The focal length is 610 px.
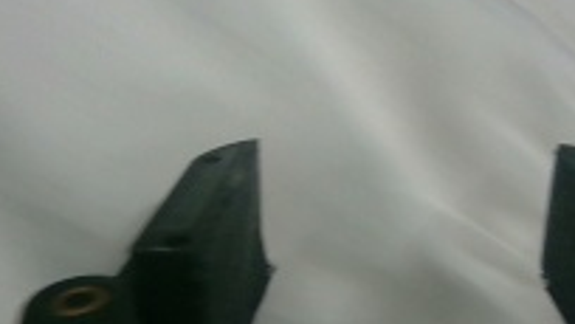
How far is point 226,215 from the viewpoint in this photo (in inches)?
3.40

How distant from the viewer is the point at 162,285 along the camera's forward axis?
0.076 m

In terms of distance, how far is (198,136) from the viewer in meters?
0.191

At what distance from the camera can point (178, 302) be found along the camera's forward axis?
0.077 m

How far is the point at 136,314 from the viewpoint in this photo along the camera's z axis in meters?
0.076

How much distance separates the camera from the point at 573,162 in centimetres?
9.2

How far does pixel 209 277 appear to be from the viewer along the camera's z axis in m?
0.077

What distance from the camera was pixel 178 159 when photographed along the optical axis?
0.610 ft
